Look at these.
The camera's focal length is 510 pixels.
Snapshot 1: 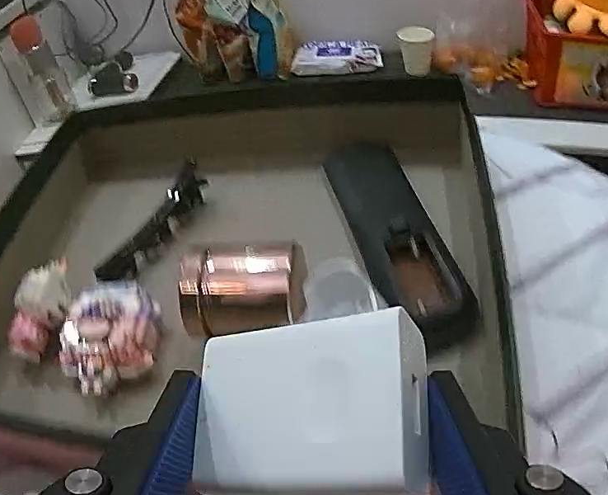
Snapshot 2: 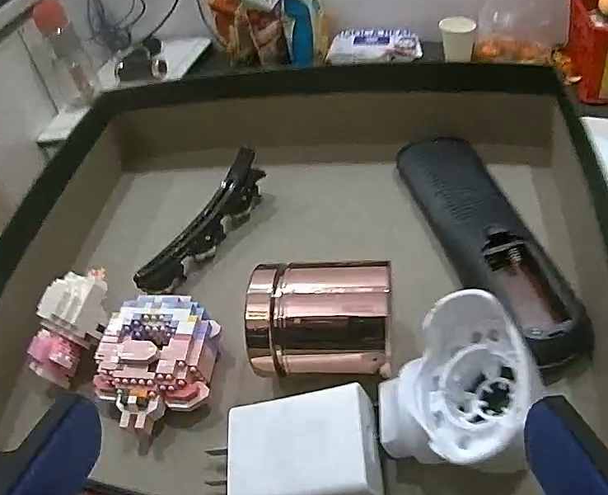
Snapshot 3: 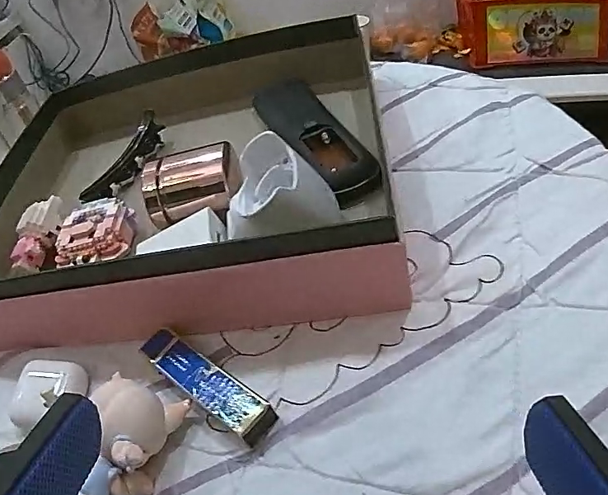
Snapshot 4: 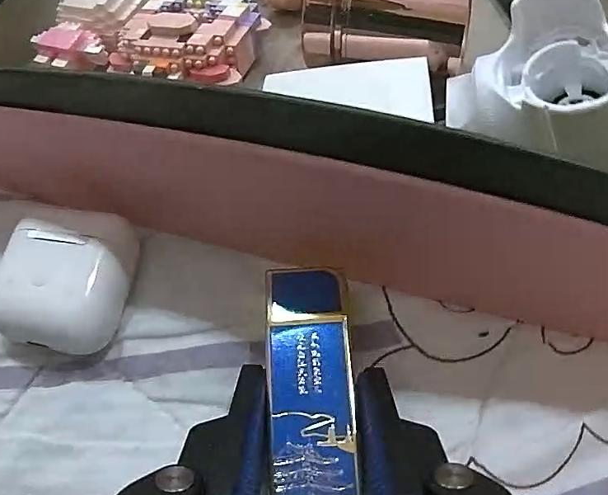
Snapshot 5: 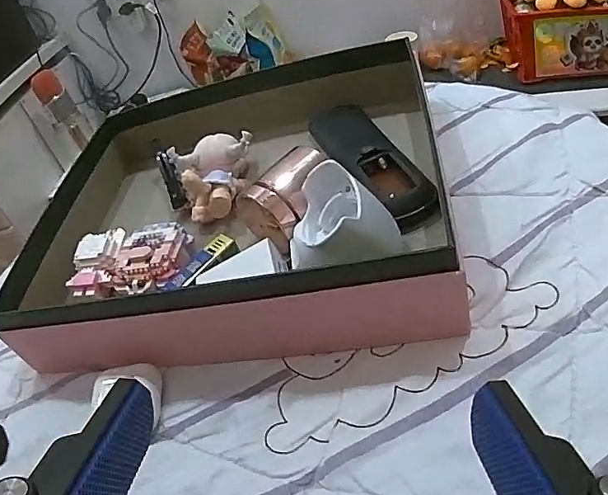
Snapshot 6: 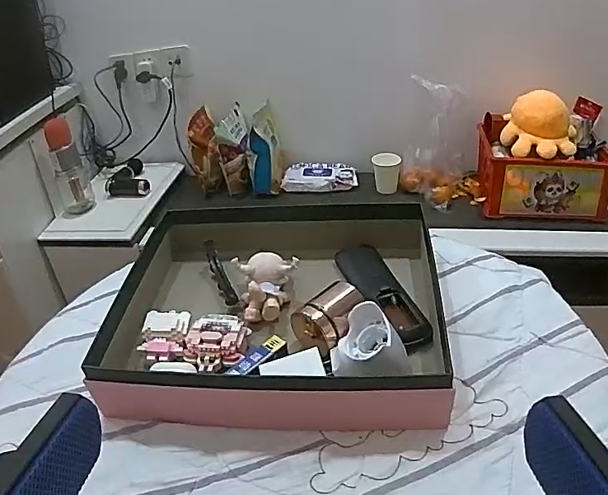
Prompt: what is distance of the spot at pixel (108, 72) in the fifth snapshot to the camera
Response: 131.1 cm

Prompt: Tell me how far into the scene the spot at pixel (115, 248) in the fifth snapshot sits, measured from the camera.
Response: 33.5 cm

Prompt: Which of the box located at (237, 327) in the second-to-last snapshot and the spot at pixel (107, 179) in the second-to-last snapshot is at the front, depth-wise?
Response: the box located at (237, 327) in the second-to-last snapshot

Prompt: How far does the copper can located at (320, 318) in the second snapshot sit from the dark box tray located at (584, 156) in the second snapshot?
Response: 14.0 cm

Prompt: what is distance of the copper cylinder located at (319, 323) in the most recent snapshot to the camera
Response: 40.4 cm

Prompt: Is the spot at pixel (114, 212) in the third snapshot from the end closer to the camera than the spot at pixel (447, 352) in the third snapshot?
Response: yes

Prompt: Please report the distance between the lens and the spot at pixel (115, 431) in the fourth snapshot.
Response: 12.0 cm

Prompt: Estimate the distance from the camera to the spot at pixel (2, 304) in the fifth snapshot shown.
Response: 28.9 cm

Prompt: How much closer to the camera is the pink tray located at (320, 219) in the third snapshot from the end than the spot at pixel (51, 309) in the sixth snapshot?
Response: 115.1 cm

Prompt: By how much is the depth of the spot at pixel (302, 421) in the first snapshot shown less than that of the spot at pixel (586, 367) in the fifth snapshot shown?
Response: 9.9 cm

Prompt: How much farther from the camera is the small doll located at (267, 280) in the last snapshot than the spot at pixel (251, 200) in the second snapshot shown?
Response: 20.3 cm

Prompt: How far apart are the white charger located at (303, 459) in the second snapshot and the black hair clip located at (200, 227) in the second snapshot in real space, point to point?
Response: 13.6 cm

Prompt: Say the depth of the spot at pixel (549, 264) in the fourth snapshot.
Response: 10.8 cm

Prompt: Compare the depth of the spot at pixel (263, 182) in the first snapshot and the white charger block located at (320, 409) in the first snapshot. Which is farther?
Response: the spot at pixel (263, 182) in the first snapshot

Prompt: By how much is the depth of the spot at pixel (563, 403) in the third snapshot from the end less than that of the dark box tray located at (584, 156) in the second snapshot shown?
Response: 8.5 cm

